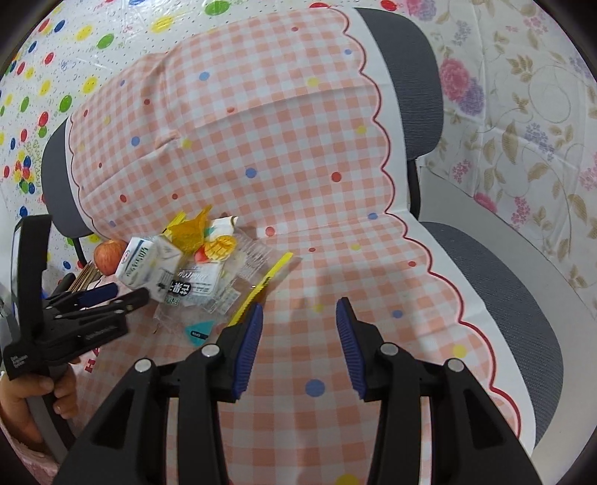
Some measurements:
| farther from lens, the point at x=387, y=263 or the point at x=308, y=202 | The point at x=308, y=202 |
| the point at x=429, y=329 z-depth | 6.6 inches |
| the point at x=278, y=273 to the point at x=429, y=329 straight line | 6.8 inches |
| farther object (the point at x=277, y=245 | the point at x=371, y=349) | The point at x=277, y=245 |
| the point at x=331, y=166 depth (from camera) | 11.7 inches |
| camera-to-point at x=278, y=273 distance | 10.5 inches |
